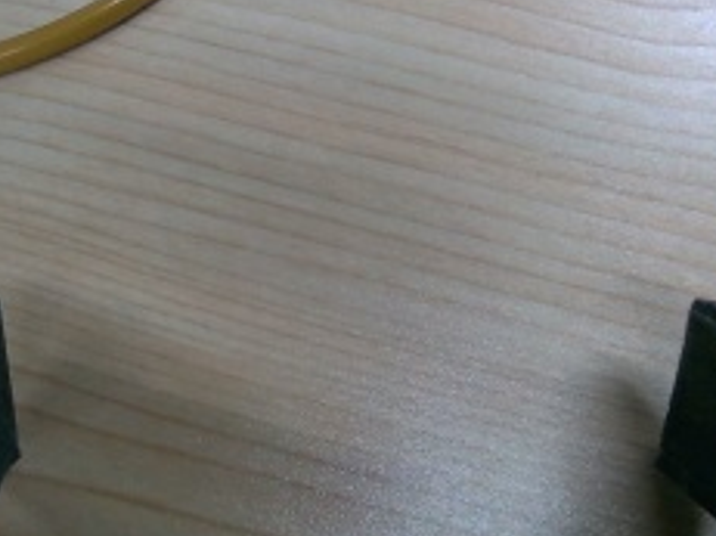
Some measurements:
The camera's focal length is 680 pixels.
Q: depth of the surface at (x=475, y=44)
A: Depth: 12.2 centimeters.
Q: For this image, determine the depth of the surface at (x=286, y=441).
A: 8.8 centimeters.
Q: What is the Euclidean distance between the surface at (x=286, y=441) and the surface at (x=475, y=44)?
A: About 7.6 centimeters apart.
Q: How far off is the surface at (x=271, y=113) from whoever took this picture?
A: Looks like 10.8 centimeters.
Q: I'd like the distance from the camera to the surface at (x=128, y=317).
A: About 9.0 centimeters.
